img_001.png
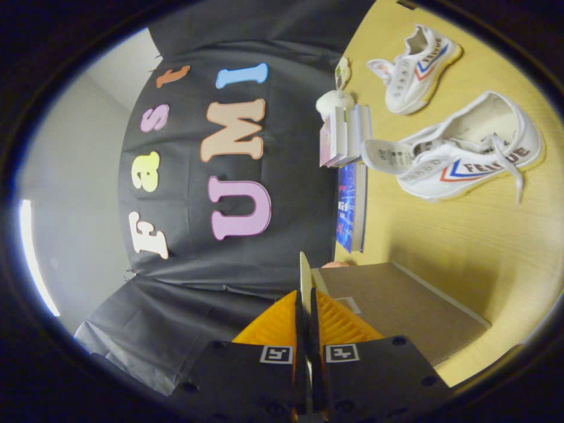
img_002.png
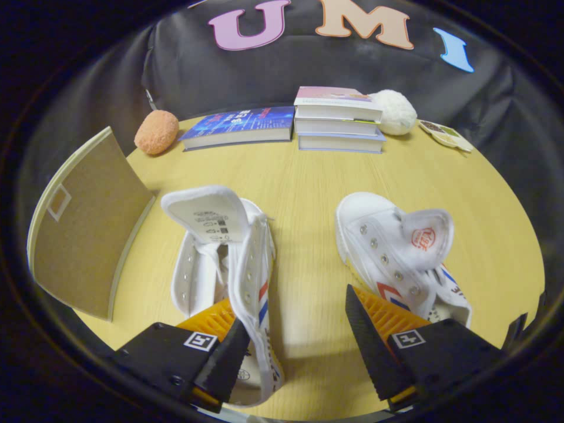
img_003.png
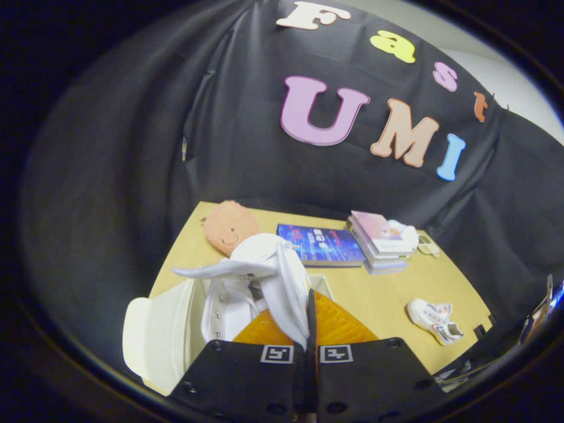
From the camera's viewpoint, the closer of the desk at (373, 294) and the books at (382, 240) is the desk.
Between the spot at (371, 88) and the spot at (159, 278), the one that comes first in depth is the spot at (159, 278).
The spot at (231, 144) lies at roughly 27 inches from the camera.
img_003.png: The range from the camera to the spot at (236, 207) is 20 inches.
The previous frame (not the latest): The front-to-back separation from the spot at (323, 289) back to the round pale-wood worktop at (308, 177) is 5 inches.
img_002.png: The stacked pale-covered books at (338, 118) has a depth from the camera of 12 inches.
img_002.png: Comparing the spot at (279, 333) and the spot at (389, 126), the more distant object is the spot at (389, 126).
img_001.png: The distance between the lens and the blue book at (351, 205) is 20 inches.
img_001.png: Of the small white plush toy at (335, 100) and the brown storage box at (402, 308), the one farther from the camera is the small white plush toy.
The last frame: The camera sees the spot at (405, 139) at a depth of 26 inches.
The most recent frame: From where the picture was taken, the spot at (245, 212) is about 19 inches away.
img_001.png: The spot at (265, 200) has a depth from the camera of 34 inches.
